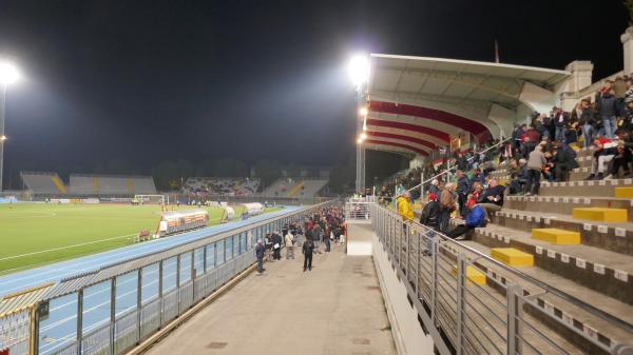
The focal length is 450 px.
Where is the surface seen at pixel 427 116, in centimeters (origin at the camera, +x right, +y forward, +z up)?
(911, 3647, 501)

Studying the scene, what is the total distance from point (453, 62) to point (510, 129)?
25.6 feet

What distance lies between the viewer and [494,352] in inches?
144

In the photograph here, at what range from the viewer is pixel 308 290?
17.4 m

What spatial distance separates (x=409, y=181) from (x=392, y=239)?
2515 cm

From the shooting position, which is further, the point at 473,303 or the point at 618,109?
the point at 618,109

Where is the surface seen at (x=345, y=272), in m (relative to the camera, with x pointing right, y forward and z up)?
(1.42, 21.77, -4.64)

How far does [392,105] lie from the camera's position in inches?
1385

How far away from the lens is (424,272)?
7.41 m

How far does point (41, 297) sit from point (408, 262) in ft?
19.6

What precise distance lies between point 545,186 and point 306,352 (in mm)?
7164

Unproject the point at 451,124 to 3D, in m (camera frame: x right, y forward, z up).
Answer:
(11.30, 37.44, 4.43)

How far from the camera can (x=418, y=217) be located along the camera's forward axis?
18.0m

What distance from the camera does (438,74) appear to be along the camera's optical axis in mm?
25516

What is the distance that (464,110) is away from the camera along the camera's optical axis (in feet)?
100

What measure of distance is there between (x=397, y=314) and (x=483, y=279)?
4.02m

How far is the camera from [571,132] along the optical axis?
13.7 m

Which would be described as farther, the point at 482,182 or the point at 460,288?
the point at 482,182

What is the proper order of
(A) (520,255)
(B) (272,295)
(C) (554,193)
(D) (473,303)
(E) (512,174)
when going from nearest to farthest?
(D) (473,303) → (A) (520,255) → (C) (554,193) → (E) (512,174) → (B) (272,295)

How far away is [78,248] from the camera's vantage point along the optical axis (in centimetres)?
2738

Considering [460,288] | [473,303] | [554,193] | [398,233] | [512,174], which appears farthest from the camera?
[512,174]

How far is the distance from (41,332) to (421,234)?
33.8 ft
